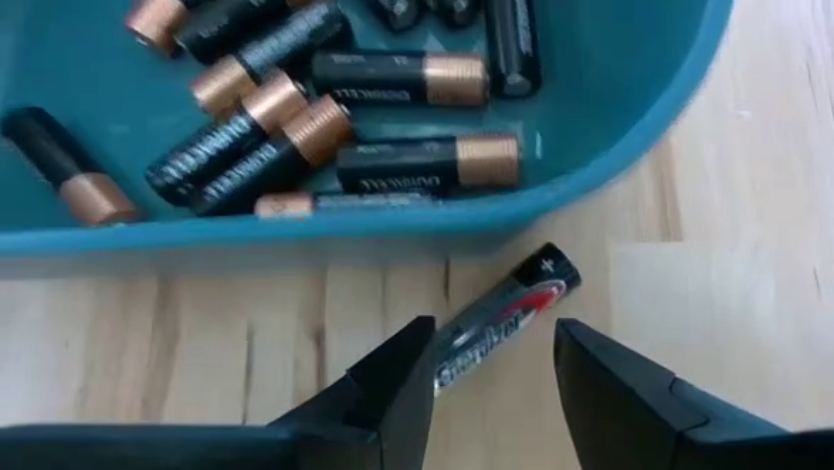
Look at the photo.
Question: To center the black-and-copper battery at column 363, row 77 on the gripper's axis, what sideways and vertical motion is required (centimetres)?
Answer: The gripper is lined up with the black-and-copper battery at column 363, row 77 once it moves 3.7 cm to the left and 6.0 cm up.

Question: To center the small rigid copper-and-black cylindrical battery at column 219, row 144 on the gripper's axis, what sideways and vertical motion is required (centimetres)?
Answer: The gripper is lined up with the small rigid copper-and-black cylindrical battery at column 219, row 144 once it moves 7.6 cm to the left and 4.2 cm up.

Question: would 3 cm of forward travel leave the gripper short of the black-and-copper battery at column 363, row 77
Yes or no?
Answer: Yes.

